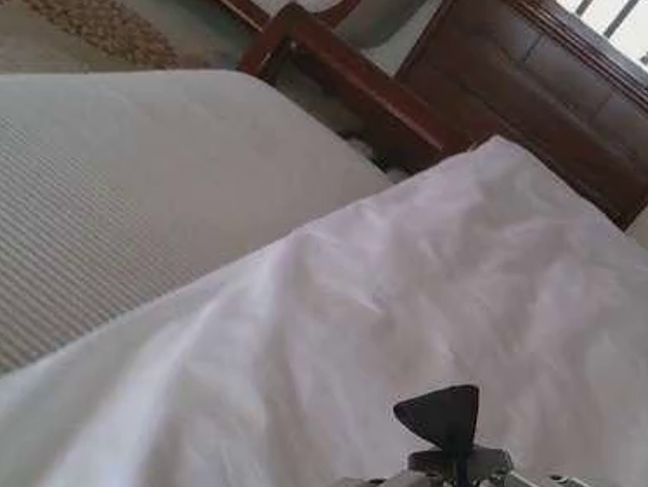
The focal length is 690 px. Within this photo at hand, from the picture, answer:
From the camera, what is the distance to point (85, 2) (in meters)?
2.592

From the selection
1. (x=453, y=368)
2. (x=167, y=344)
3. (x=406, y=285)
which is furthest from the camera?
(x=406, y=285)

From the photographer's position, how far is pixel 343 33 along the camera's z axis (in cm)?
279.1

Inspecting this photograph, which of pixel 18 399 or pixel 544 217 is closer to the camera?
pixel 18 399

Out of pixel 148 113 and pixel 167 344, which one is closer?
pixel 167 344

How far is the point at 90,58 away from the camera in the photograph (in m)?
2.254

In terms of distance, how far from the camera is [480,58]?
2.764 metres

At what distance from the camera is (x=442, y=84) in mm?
2838

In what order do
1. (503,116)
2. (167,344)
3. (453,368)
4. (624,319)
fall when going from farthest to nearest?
1. (503,116)
2. (624,319)
3. (453,368)
4. (167,344)

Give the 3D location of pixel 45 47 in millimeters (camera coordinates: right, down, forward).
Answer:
(-787, -555, 2139)

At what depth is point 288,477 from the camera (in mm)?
301

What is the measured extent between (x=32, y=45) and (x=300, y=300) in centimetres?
191.7

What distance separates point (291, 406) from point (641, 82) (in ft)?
10.018

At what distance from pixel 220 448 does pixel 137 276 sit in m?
0.405

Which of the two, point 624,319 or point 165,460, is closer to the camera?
point 165,460

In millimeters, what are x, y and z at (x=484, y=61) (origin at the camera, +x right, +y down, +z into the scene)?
(646, -729, 2761)

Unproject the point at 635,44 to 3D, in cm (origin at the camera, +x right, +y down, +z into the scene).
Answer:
(136.2, -87.8, 293.0)

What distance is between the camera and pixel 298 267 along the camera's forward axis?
53.0cm

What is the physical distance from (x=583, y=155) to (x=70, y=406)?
2.688m

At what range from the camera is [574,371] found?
59.7 centimetres

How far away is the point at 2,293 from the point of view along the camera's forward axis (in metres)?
0.567

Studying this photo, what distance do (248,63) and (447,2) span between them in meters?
1.586

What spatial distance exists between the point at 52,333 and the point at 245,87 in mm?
829
